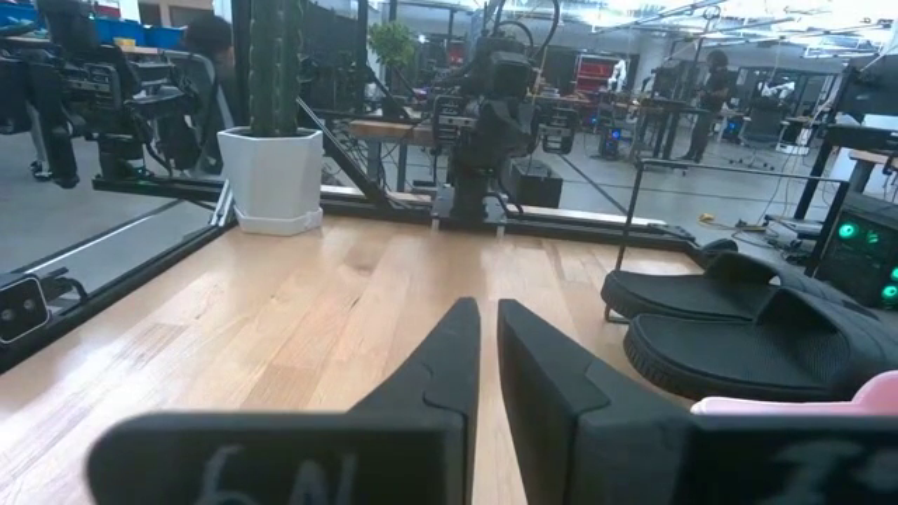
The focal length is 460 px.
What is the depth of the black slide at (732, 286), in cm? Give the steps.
True size ≈ 20.2 cm
Opposite edges: (602, 286), (831, 286)
Size in pixels = 831 - 602 = 229 px
Depth = focal length * true size / size in pixels = 460 * 20.2 / 229 = 40.6 cm
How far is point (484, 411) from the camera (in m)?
0.354
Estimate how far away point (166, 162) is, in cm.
79.2
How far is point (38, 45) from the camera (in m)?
0.704
